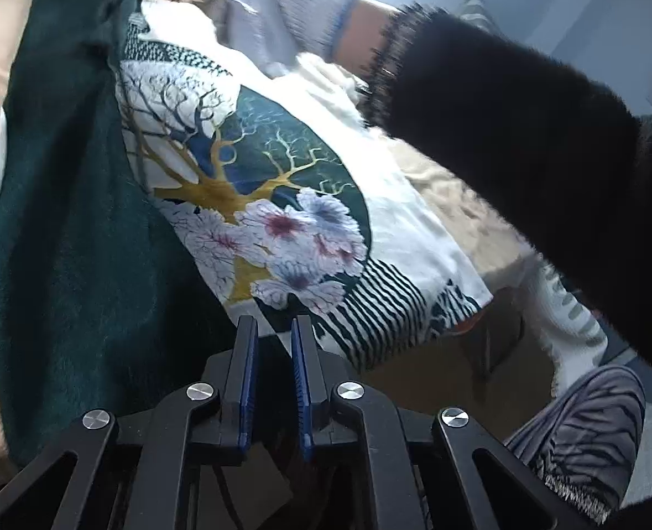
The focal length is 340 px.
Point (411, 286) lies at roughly 26 cm from the camera.
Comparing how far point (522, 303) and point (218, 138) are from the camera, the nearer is point (218, 138).
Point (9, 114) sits 12 cm from the camera.
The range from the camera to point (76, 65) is 18 cm.
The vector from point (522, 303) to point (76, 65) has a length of 97 cm.
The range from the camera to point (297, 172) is 26 cm.
